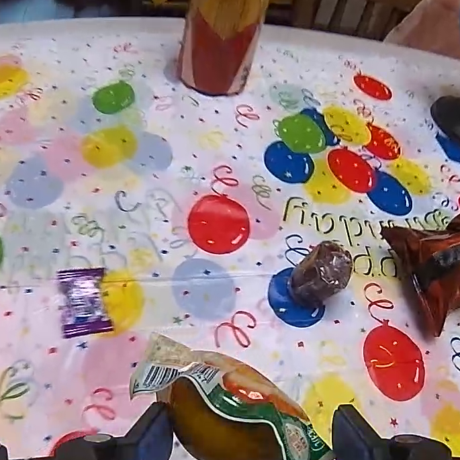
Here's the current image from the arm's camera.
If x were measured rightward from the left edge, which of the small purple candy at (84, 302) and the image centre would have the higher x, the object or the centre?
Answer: the centre
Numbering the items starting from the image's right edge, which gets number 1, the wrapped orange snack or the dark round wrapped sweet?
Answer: the dark round wrapped sweet
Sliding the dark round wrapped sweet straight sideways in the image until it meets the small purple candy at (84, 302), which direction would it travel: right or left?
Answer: left
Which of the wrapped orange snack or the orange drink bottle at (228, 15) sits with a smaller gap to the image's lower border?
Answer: the wrapped orange snack
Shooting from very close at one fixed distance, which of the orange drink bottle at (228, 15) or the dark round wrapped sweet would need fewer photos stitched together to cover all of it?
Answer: the dark round wrapped sweet
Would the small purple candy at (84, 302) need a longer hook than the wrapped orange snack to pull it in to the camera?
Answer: yes
